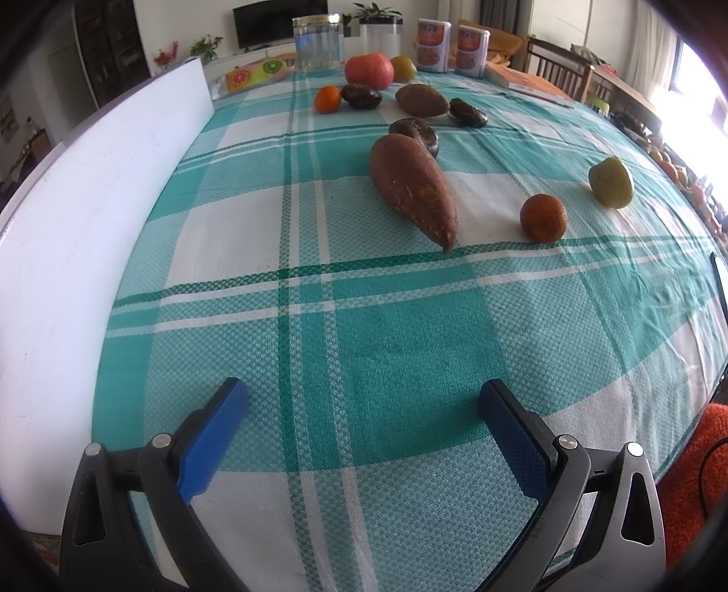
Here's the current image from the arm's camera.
Q: Depth difference? the surface at <172, 217> vs. the sweet potato at <412, 189>. Answer in millimetres. Format: JSON
A: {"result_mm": 36}
Q: how far away is the checked tablecloth at <409, 345> from the camera in this shot
Answer in millimetres. Format: JSON
A: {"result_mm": 121}
Q: Is it the surface at <427, 523> or the surface at <334, 219> that's closer to the camera? Format: JSON
A: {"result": "surface at <427, 523>"}
Q: Is the surface at <427, 187> nearer the camera than the surface at <181, 141>, or is it the reverse? Format: JSON
A: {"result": "surface at <427, 187>"}
Q: Estimate how far from the lens the surface at <468, 193> is. Answer in millimetres. Format: JSON
A: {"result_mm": 176}
Q: Taking 300 millimeters as the threshold, is the surface at <321, 369> beyond it from the camera? Format: JSON
A: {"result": false}
Q: Estimate the distance that separates the sweet potato at <412, 189> and the surface at <427, 187>. Answer in millimetres. Format: JSON
A: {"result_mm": 9}
